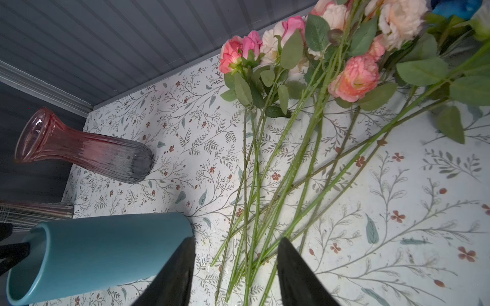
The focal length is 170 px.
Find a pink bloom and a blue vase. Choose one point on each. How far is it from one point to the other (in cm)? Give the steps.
Pink bloom: pixel (358, 79), depth: about 24.7 cm
Blue vase: pixel (89, 254), depth: about 19.5 cm
Difference across the image: about 40.0 cm
Depth difference = 24.7 - 19.5 = 5.2 cm
Straight-line distance = sqrt(difference across the image^2 + depth difference^2) = sqrt(40.0^2 + 5.2^2) = 40.3 cm
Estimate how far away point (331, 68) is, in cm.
25.2
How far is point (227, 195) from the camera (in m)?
0.34
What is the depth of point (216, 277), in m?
0.30
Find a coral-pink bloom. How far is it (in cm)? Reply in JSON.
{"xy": [252, 41], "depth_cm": 36.1}
